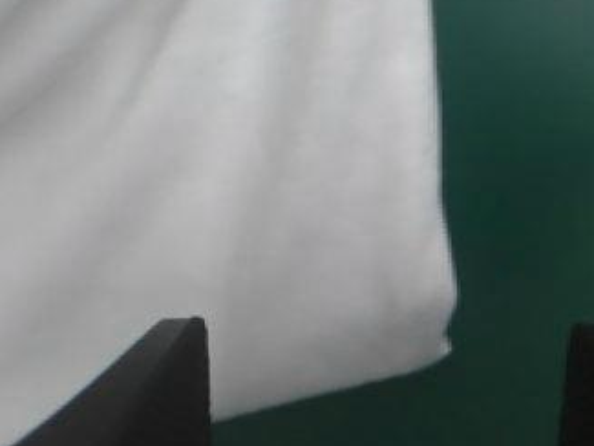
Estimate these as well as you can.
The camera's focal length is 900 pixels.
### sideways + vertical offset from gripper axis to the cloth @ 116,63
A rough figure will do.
4 cm left and 4 cm up

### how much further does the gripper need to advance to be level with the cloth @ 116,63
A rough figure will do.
3 cm

